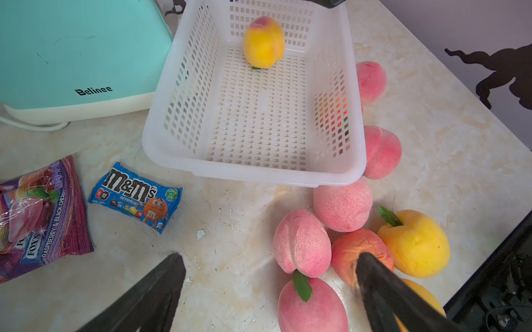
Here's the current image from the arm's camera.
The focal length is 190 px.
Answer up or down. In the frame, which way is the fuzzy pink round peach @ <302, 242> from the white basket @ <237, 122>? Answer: down
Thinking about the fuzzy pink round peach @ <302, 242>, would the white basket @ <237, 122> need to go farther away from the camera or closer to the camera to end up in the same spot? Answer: closer
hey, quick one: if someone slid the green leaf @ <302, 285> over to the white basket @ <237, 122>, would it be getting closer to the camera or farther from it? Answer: farther
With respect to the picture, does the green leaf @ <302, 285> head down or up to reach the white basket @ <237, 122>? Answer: up
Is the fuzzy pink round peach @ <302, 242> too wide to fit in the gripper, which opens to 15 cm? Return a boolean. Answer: false
